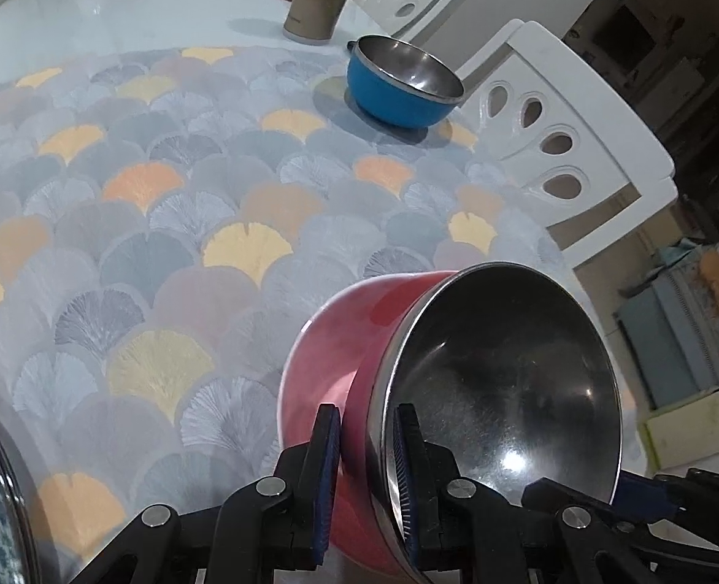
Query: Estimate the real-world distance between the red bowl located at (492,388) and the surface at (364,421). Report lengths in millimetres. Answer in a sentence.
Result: The estimated distance from the surface at (364,421) to the red bowl located at (492,388) is 80 millimetres.
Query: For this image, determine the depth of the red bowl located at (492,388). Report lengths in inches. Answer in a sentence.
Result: From the viewpoint of this photo, the red bowl located at (492,388) is 6.1 inches away.
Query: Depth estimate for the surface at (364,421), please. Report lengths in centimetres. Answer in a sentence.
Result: In camera coordinates, the surface at (364,421) has a depth of 9.8 centimetres.
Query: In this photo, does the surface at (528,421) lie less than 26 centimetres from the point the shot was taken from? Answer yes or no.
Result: yes
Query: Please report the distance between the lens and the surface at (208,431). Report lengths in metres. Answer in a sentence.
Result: The surface at (208,431) appears at a camera distance of 0.167 metres.
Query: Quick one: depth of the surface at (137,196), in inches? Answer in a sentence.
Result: The surface at (137,196) appears at a camera distance of 8.5 inches.
